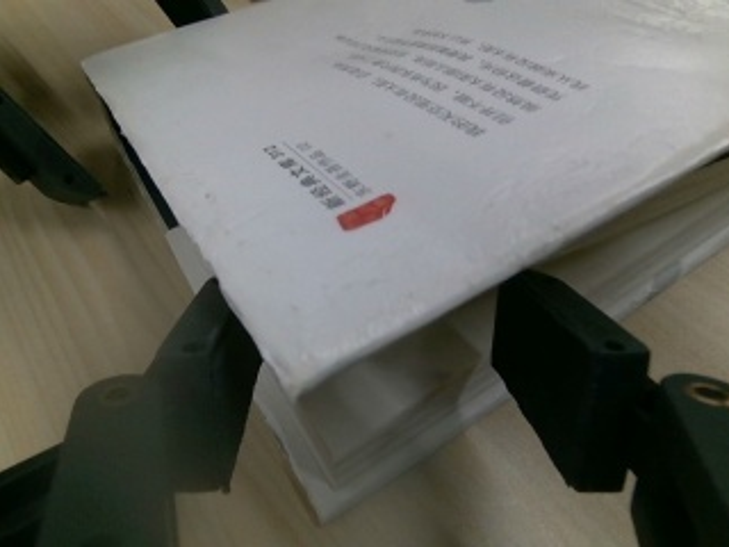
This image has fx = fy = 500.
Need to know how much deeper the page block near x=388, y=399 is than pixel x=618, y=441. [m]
0.027 m

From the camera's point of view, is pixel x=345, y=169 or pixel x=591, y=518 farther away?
pixel x=591, y=518

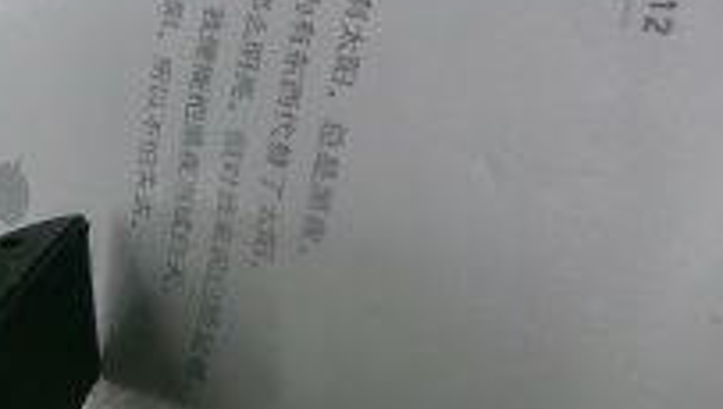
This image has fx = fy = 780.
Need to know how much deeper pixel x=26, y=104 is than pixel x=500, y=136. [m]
0.030 m

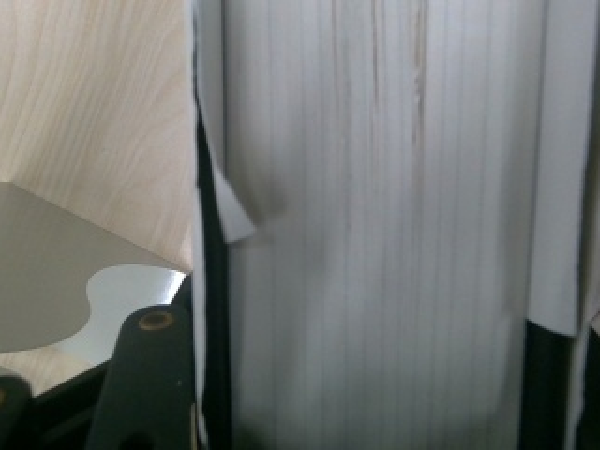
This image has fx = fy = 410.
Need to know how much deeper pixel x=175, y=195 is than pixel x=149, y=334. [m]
0.190 m

